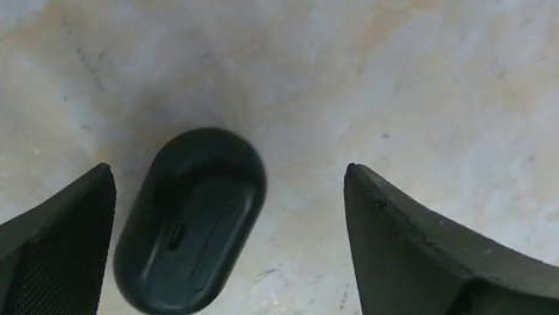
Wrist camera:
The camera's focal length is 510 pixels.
Give me the range from the camera to the black oval charging case.
Roughly 6.3 in.
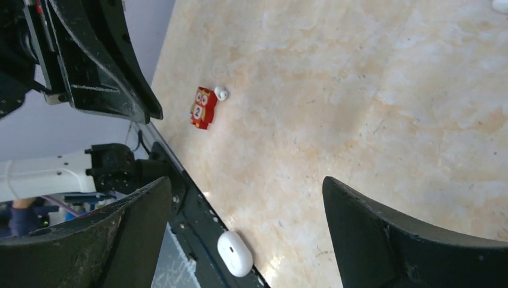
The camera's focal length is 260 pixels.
Give me the range from the camera to the white charging case @ (x=235, y=254).
Roughly 13.9 in.
